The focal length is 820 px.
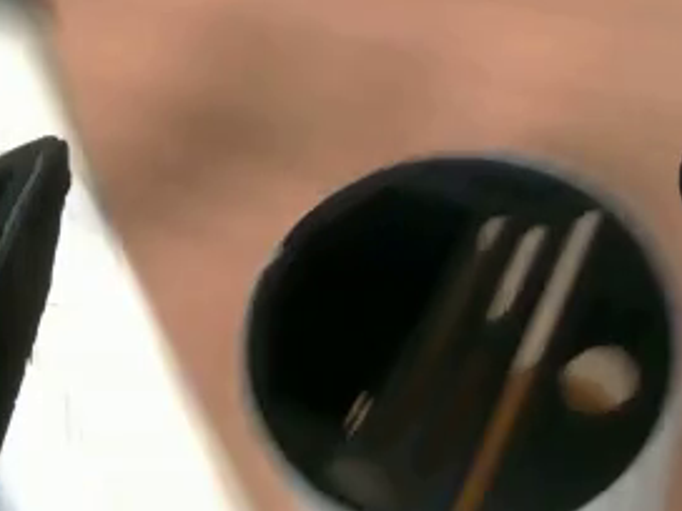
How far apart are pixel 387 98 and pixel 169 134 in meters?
0.189

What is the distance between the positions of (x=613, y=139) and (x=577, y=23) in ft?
0.420

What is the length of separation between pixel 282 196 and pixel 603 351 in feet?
1.237

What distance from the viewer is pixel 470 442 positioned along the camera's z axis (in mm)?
262

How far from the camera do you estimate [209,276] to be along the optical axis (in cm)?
58.2

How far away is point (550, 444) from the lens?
0.254m

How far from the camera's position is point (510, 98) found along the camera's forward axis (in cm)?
61.8

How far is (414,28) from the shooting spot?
2.275ft

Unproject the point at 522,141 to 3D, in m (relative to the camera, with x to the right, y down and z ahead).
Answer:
(0.126, -0.079, 0.568)

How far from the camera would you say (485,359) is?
0.908ft

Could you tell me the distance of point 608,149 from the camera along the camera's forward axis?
0.567 metres

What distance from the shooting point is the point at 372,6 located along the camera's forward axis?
72.7cm

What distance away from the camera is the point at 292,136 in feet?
2.133

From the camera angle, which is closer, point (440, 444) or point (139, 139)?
point (440, 444)

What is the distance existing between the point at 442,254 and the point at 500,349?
0.043 metres

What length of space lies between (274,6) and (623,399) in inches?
23.01

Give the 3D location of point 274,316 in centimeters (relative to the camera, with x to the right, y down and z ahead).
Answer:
(-2.4, 2.2, 30.2)

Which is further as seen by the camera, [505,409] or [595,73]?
[595,73]

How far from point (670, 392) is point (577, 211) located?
0.075 meters

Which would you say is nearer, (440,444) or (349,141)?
(440,444)

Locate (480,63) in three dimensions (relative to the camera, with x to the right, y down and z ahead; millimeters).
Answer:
(111, -154, 648)
